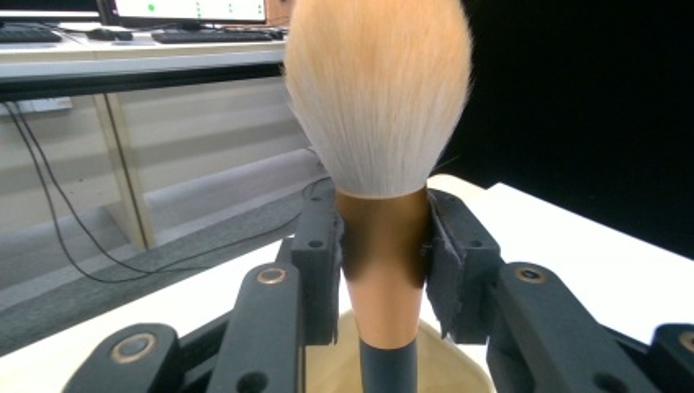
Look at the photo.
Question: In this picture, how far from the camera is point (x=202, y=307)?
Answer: About 0.33 metres.

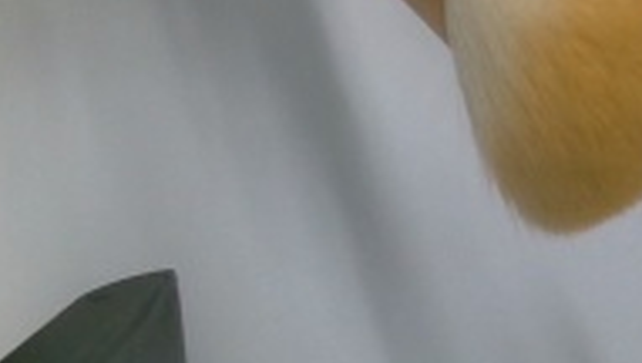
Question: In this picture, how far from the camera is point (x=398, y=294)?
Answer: About 0.18 metres.

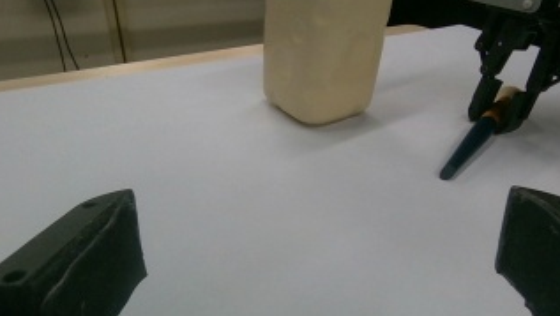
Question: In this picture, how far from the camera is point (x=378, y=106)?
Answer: About 0.38 metres.

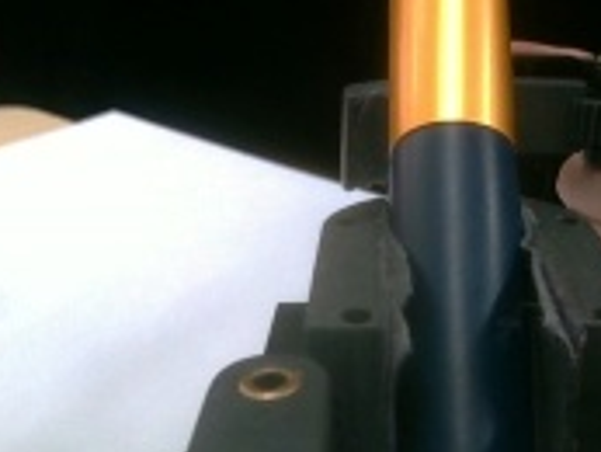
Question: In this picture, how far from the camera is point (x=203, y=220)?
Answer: About 0.50 metres.

